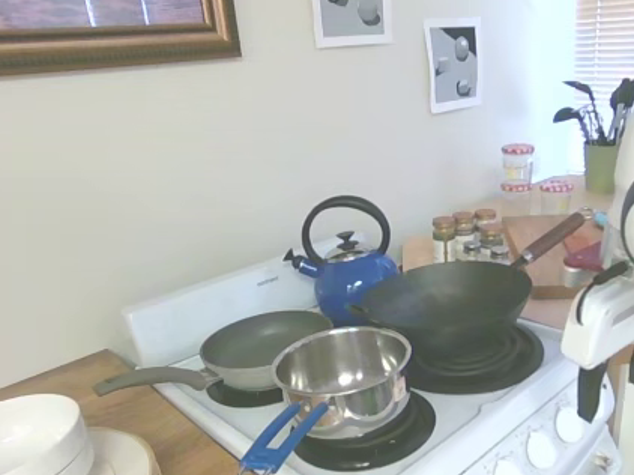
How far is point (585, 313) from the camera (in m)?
0.557
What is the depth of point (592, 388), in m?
0.633
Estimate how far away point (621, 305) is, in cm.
56.7
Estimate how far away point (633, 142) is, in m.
0.528
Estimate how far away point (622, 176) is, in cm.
54.6
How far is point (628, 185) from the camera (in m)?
0.541
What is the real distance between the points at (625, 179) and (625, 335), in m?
0.161
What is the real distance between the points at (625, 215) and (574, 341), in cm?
15.9
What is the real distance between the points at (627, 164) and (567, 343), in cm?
17.8
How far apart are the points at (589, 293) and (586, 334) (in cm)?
4.1
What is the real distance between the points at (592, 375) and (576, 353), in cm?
6.3
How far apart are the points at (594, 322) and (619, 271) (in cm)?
5.7
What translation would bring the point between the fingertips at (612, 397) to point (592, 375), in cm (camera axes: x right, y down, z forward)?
-4.4, -3.6, -6.4
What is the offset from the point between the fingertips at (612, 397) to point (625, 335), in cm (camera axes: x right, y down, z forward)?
-1.8, -8.0, -8.7
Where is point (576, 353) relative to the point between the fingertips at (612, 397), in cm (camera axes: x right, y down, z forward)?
-7.6, -6.4, -11.1
